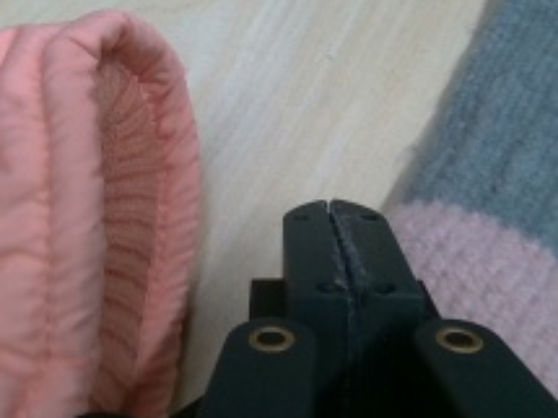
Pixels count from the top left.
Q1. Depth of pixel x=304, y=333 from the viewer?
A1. 7.3 centimeters, roughly.

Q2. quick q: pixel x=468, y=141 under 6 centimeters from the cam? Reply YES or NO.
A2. NO.

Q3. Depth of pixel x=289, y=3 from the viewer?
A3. It's about 15.9 centimeters away.

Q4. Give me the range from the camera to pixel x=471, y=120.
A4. 13.5 centimeters.

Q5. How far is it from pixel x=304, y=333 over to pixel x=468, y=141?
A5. I get 7.8 centimeters.

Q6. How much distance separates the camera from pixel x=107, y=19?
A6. Looks like 9.6 centimeters.

